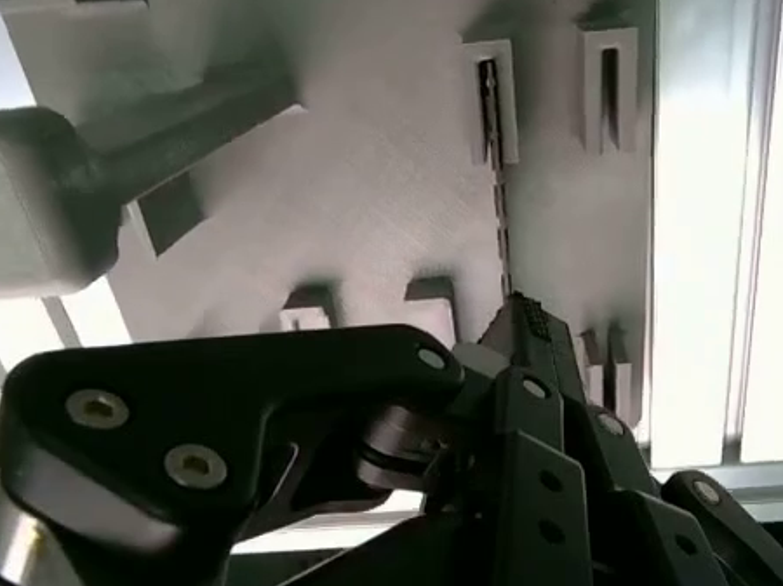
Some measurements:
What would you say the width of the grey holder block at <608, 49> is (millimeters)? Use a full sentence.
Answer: The grey holder block at <608, 49> is roughly 16 millimeters across.
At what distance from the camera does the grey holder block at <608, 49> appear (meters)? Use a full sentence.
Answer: The range from the camera to the grey holder block at <608, 49> is 0.200 meters.
